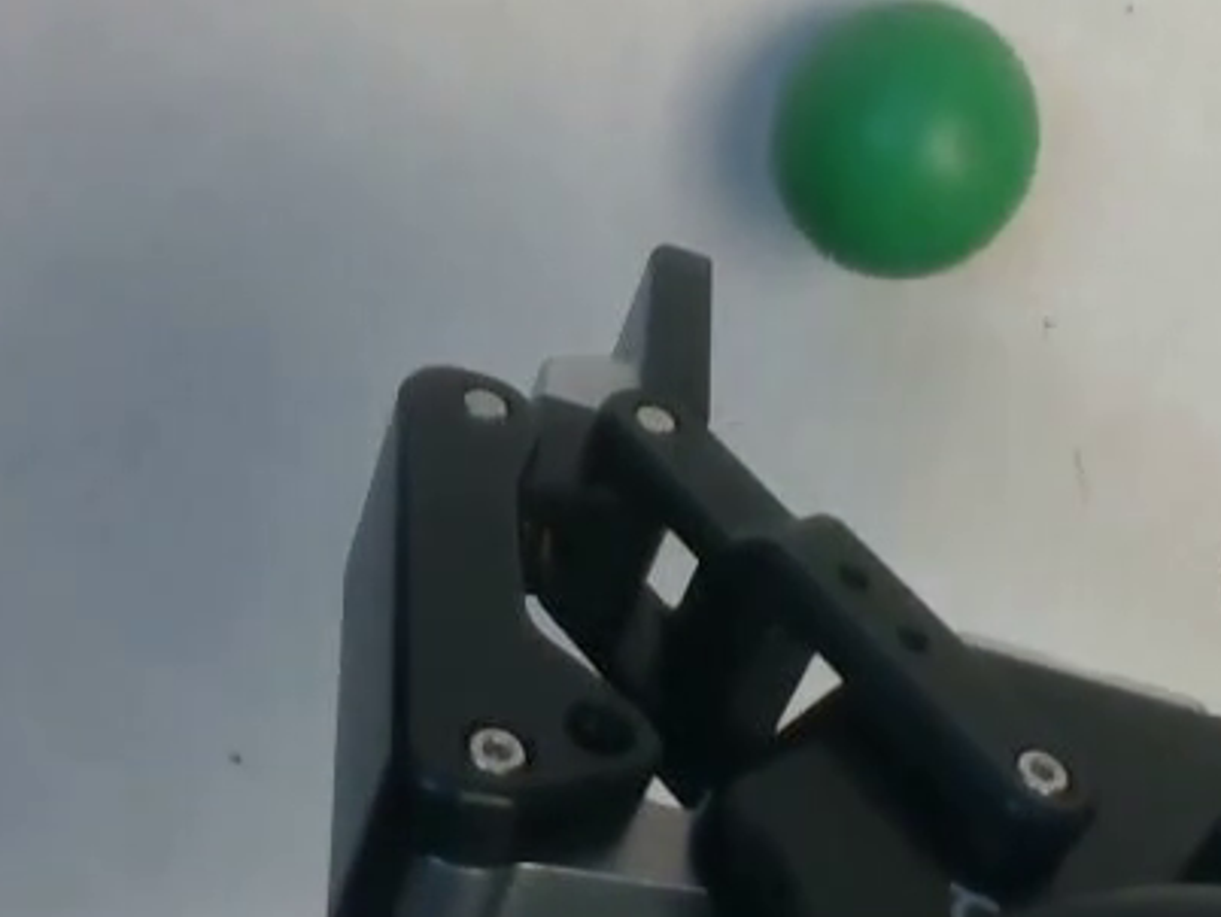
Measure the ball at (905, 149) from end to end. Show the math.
Physical size ≈ 4.2 cm
Edge pixels: (905, 1), (905, 274)
Apparent size = 274 - 1 = 273 px
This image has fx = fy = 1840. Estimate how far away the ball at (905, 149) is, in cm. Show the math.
Depth = focal length · physical size / apparent size = 1840 · 4.2 / 273 = 28.3 cm
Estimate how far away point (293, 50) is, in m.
0.319
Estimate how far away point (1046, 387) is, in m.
0.362
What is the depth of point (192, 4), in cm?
31.4
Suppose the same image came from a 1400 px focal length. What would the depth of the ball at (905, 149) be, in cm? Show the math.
Depth = focal length · physical size / apparent size = 1400 · 4.2 / 273 = 21.5 cm
